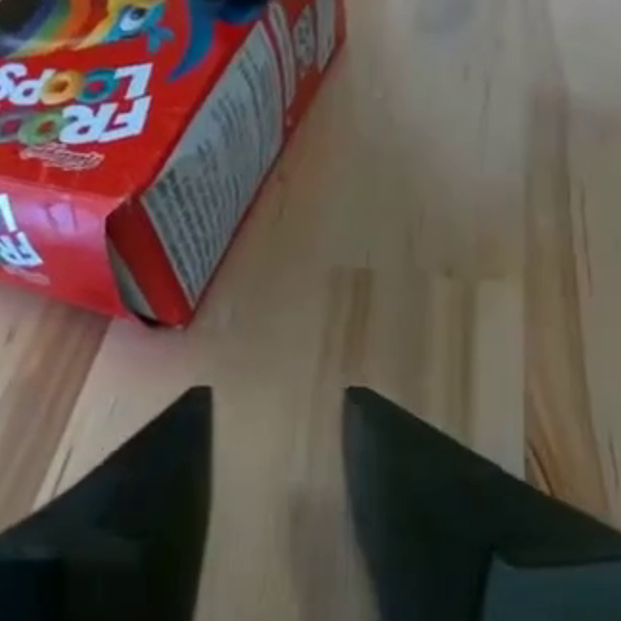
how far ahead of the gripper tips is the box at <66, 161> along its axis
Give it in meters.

About 0.024 m.

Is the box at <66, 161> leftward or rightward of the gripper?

Left, judging by the image.

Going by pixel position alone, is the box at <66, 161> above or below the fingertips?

In the 2D image, the box at <66, 161> is above the fingertips.

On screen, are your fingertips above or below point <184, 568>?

In the picture, the fingertips are above point <184, 568>.

